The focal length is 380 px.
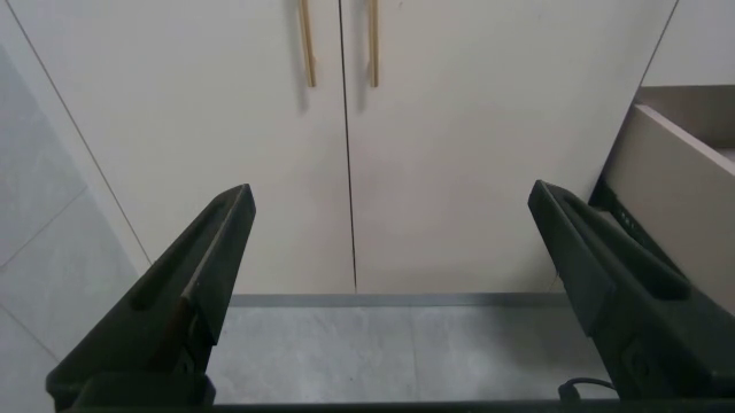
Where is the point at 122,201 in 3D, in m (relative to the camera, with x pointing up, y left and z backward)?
(0.017, 0.403, -0.623)

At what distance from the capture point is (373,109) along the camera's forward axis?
51.8cm

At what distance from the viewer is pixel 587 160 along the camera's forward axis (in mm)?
567

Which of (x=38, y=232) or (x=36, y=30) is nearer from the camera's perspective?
(x=36, y=30)

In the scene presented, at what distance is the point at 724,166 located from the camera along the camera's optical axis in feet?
1.317

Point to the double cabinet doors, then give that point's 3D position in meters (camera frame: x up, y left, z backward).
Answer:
(343, 137), at (0.108, 0.029, -0.545)

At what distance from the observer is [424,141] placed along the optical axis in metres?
0.550

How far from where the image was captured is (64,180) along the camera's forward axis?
0.565 metres

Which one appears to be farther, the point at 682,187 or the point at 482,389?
the point at 482,389

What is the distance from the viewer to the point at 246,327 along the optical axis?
32.82 inches

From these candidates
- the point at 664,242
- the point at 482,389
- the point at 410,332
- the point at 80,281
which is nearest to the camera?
the point at 664,242

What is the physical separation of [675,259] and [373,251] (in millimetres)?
440

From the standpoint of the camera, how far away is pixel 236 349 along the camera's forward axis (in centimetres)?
79.3

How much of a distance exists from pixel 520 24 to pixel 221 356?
79.4cm

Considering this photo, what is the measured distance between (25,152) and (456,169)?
60.8cm

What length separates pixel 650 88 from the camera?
51.0cm

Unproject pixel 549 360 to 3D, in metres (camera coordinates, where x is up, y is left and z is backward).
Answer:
(-0.307, -0.381, -0.761)

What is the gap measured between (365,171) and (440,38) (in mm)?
216
